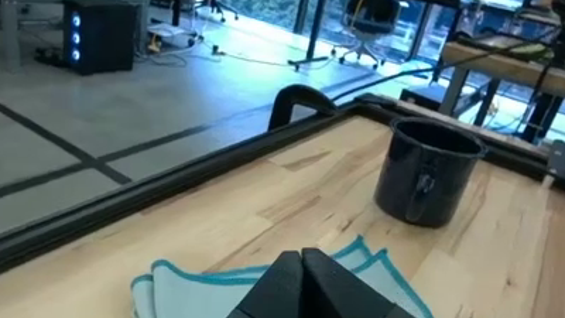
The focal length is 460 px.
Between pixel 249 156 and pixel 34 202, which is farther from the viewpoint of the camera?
pixel 34 202

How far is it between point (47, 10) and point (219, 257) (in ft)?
12.35

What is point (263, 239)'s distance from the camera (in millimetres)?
417

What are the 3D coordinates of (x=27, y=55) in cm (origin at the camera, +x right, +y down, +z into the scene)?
(-190.3, -76.9, 333.8)

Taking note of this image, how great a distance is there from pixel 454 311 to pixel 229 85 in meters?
3.38

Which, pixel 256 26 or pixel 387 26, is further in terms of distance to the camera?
pixel 256 26

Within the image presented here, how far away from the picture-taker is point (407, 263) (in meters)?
0.43

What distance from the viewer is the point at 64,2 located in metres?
3.08

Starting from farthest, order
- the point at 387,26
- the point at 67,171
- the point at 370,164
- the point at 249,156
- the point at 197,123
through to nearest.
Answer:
the point at 387,26, the point at 197,123, the point at 67,171, the point at 370,164, the point at 249,156

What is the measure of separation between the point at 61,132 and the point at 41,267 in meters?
2.28

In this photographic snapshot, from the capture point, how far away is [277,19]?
16.005 ft

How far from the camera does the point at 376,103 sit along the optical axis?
85.8cm

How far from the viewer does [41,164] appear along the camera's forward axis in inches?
80.16

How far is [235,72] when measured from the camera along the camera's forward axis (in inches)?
155.17

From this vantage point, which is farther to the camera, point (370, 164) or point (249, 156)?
point (370, 164)

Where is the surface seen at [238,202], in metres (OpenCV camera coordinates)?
(-0.046, 0.045, 0.467)

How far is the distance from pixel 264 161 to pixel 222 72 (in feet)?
11.20

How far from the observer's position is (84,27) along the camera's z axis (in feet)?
10.10

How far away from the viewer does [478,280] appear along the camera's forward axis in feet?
1.41

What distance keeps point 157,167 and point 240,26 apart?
11.331ft

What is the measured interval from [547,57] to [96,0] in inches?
108.50

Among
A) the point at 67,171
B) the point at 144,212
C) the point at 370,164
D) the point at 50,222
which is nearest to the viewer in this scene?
the point at 50,222

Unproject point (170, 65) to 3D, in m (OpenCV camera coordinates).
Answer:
(-0.938, -0.770, 3.802)
